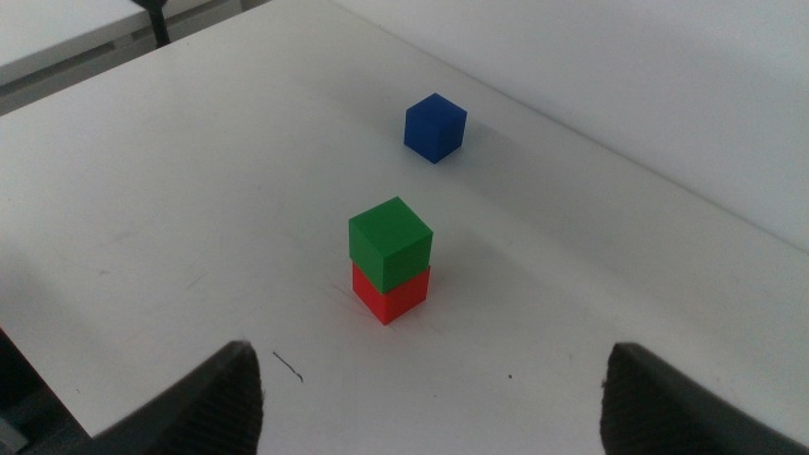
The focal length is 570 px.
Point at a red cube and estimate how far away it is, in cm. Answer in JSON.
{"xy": [391, 296], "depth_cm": 48.8}
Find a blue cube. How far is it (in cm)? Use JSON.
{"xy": [435, 128], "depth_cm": 63.6}
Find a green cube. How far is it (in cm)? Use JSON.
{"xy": [391, 238], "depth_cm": 45.4}
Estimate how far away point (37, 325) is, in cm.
49.1
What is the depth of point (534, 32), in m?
0.703
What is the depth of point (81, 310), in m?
0.503
